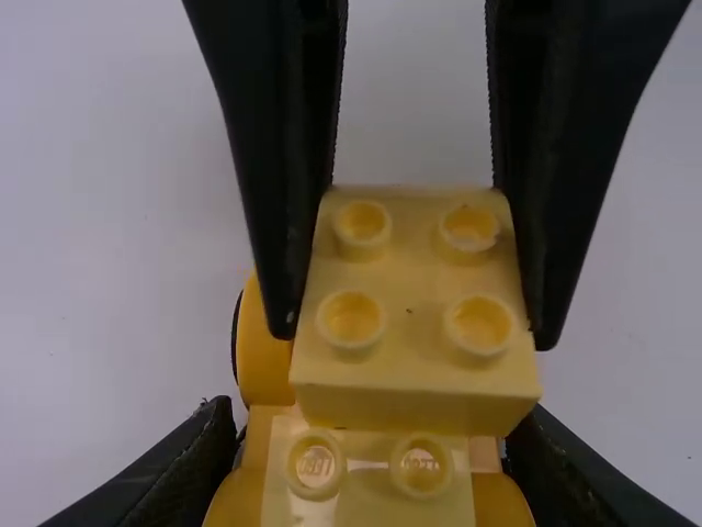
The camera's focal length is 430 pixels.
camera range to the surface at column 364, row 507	0.064 metres.
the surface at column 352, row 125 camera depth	0.162 metres.
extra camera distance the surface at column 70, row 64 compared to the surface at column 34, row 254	0.054 metres.
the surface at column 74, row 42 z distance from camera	0.197 metres.
